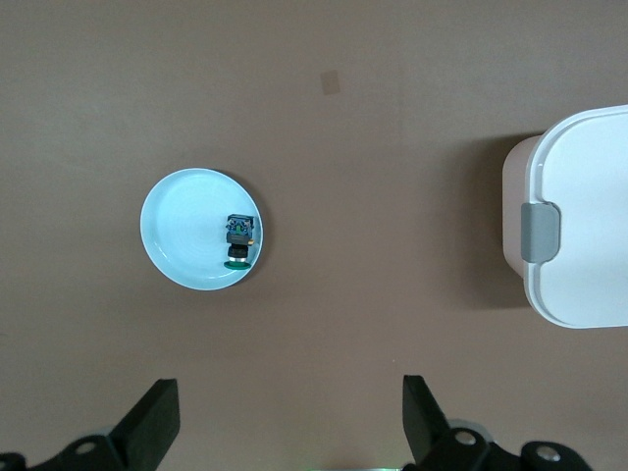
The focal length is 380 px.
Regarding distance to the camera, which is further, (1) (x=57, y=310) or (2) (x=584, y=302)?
(1) (x=57, y=310)

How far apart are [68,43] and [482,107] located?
586 mm

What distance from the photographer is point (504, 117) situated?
51.7 centimetres

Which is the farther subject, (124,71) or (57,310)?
(57,310)

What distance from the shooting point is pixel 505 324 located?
0.585 meters

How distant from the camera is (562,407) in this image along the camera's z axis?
24.05 inches

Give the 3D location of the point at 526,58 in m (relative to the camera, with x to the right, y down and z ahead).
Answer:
(0.277, -0.240, 0.499)

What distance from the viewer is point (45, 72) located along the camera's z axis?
545mm

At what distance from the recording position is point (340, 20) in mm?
503

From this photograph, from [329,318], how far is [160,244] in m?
0.288

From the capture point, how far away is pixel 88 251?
1.981 ft

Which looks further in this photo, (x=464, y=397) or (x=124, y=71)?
(x=464, y=397)

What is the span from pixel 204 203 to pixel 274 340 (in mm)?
245

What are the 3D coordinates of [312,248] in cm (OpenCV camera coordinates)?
(-0.7, 1.4, 57.8)

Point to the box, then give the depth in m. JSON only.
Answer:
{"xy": [584, 216], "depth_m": 0.392}

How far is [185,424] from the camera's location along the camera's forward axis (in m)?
0.666

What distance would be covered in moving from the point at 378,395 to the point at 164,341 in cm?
36.7

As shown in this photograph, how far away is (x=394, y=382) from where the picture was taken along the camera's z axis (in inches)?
24.42
